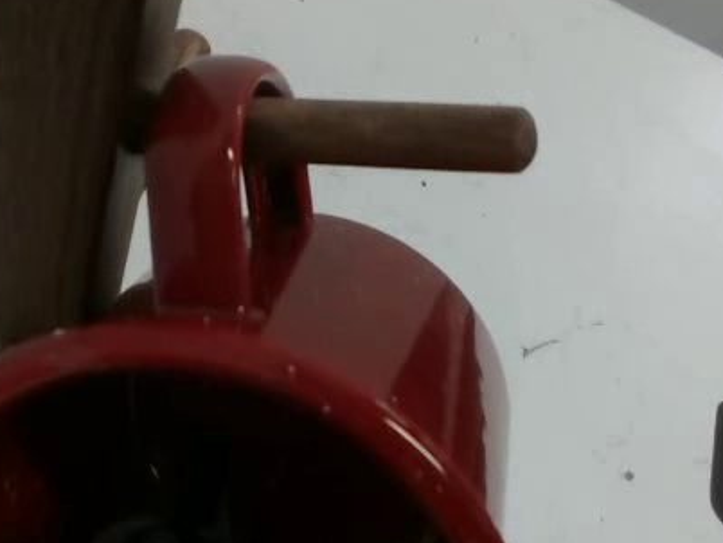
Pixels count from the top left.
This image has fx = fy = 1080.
how far away is pixel (189,231) from the camera in this shot
(in inches)
=> Maybe 6.1 in.
How much distance separates the camera from pixel (335,412) (inches)?
=> Pixel (335,412) sits about 5.6 in away.
How much greater is the camera distance to pixel (504,281) than to pixel (380,108) (inches)?
=> It's 14.4 in farther away.
What's the camera depth reading for pixel (666,493) (inches)?
=> The depth is 19.2 in.
How much distance separates the camera from pixel (657,328) (inches)?
=> 21.1 in, roughly.
